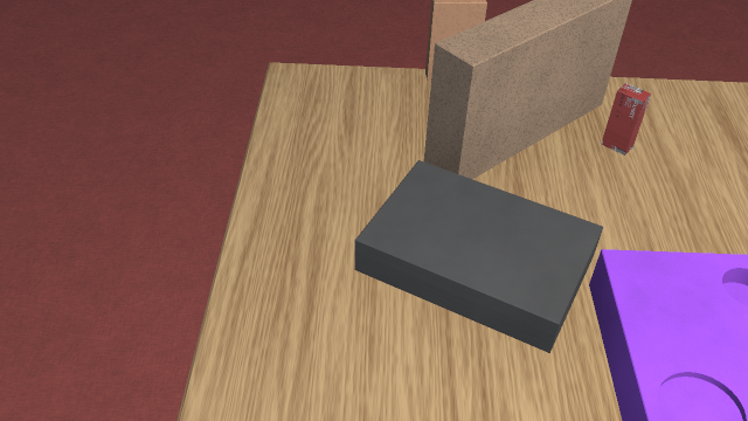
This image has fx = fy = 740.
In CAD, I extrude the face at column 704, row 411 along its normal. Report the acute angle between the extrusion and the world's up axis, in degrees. 0°
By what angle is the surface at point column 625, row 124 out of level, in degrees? 90°
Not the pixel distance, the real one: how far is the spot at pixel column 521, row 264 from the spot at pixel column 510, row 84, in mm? 133 millimeters
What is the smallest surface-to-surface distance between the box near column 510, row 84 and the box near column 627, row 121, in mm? 31 millimeters
